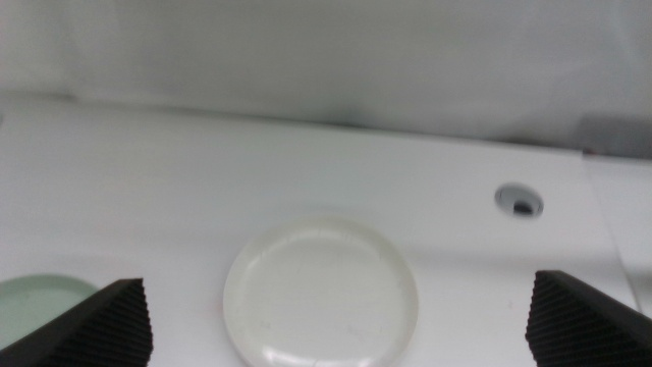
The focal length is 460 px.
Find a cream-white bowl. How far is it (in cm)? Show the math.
Position in the image: (321, 291)
Edge pixels: (223, 292), (417, 292)
Span in pixels = 417 - 223 = 194 px
True span ≈ 18.5 cm
Distance = focal length * true span / span in pixels = 460 * 18.5 / 194 = 43.9 cm
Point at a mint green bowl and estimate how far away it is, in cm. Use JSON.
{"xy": [42, 296], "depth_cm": 43.5}
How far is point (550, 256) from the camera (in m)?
0.505
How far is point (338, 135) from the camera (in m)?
0.619
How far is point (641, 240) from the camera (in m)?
0.534
